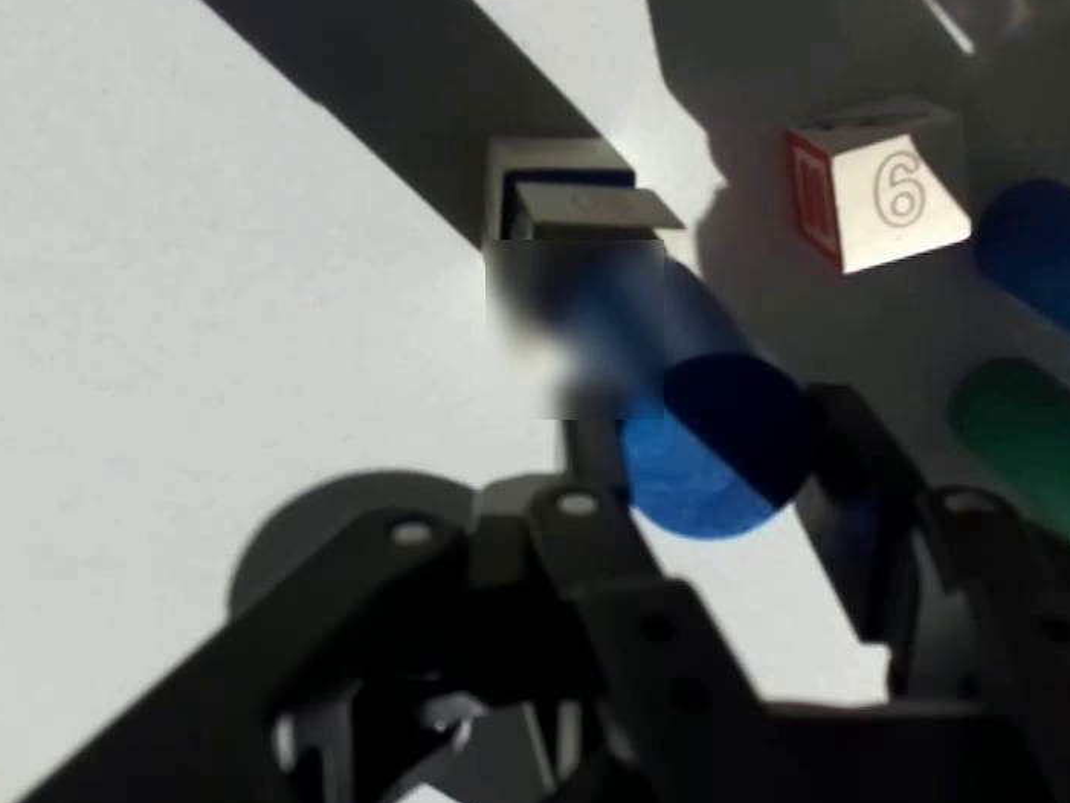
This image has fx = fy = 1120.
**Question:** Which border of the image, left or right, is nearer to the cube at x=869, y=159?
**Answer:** Right

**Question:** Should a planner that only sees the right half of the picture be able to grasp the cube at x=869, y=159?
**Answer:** Yes

